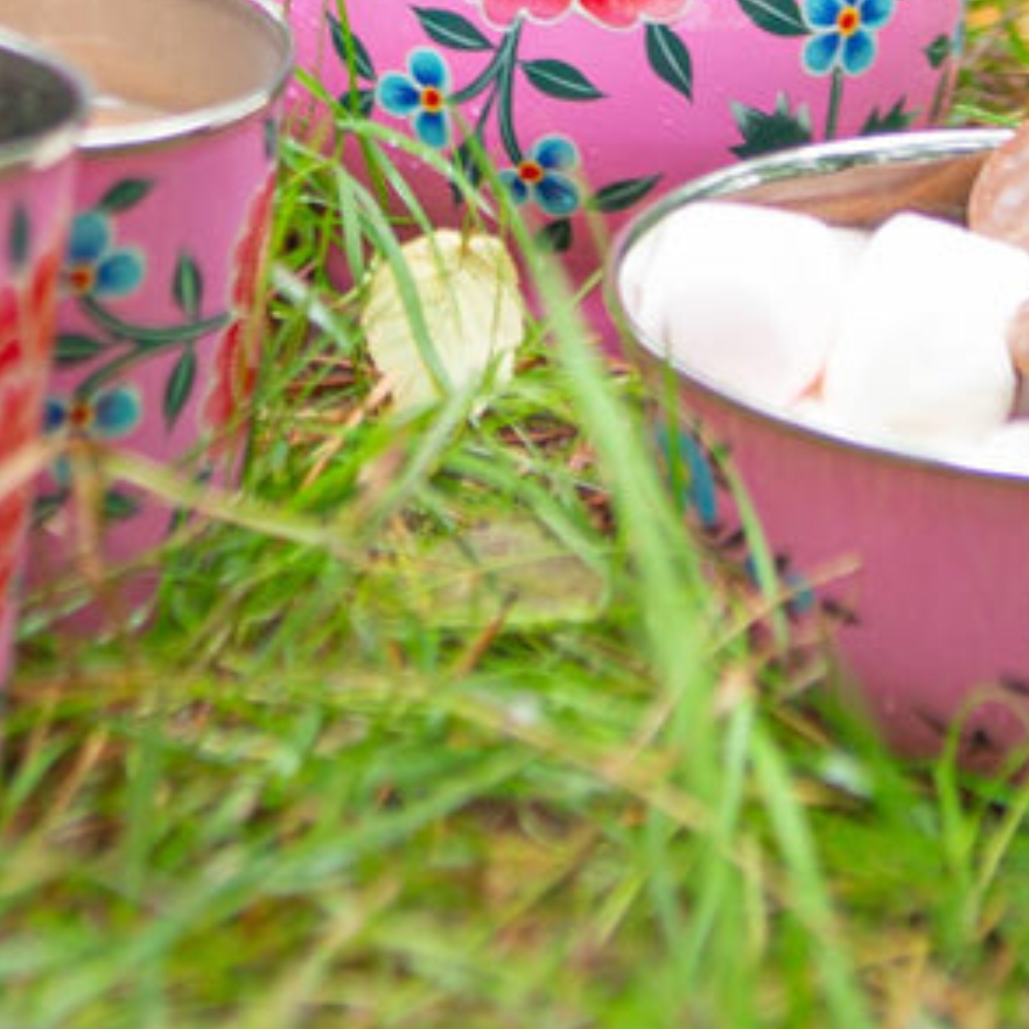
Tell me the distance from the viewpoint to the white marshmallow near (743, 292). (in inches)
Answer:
30.1
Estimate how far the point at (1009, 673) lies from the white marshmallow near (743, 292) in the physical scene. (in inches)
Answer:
2.7
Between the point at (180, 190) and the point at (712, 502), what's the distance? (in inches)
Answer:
3.6
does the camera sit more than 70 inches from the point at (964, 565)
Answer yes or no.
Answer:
no
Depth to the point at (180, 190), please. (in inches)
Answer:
29.4
